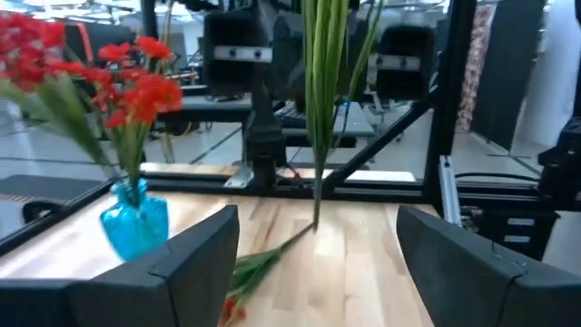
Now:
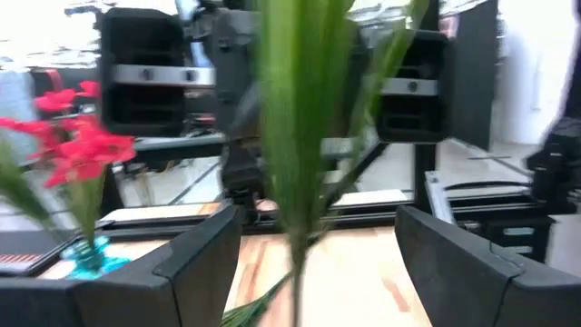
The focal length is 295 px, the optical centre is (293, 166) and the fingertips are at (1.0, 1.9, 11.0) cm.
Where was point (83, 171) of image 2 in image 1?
[138, 116]
